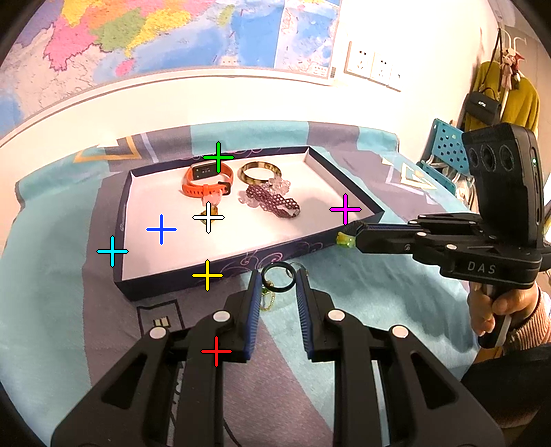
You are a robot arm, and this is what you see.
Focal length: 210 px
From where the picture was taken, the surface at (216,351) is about 6.1 centimeters away.
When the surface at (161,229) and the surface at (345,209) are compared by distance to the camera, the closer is the surface at (161,229).
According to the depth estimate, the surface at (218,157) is 29.6 centimeters from the camera.
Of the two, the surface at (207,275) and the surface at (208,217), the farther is the surface at (208,217).
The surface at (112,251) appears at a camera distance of 17.6 centimeters.
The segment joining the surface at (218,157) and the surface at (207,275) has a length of 19.3 centimeters.
